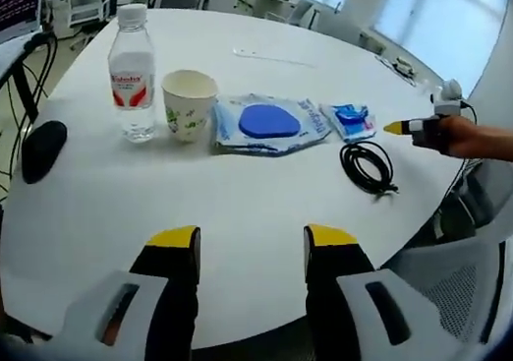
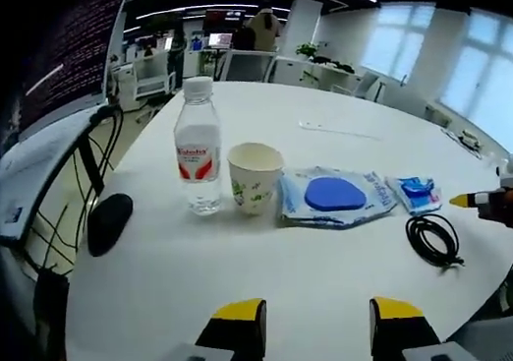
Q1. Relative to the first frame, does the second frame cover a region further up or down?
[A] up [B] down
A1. [A] up

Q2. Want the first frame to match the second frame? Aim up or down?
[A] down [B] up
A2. [B] up

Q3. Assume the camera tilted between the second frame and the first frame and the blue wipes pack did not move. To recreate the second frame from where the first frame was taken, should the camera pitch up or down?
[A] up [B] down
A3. [A] up

